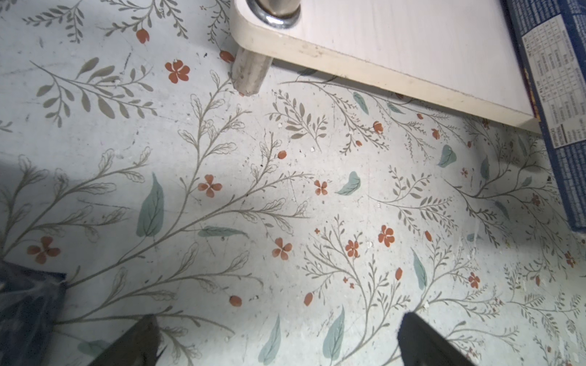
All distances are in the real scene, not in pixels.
The straight-line distance between point (260, 217) and point (302, 202) is 1.4 inches.
Of point (9, 230) and point (272, 165), the more remote from the camera is point (272, 165).
From the camera's viewpoint, the closer of point (104, 224) and point (302, 202) is point (104, 224).
